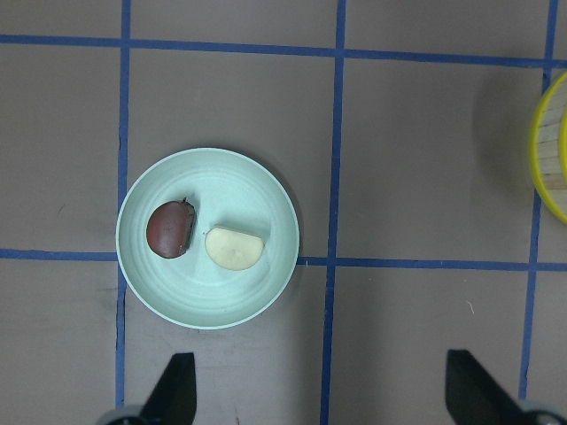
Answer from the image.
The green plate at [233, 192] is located 33 cm from the end effector's fingertips.
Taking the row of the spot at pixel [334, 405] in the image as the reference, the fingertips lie above it.
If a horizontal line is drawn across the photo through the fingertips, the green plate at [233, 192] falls above it.
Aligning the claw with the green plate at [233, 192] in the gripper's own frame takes 7 cm to the left and 5 cm up.
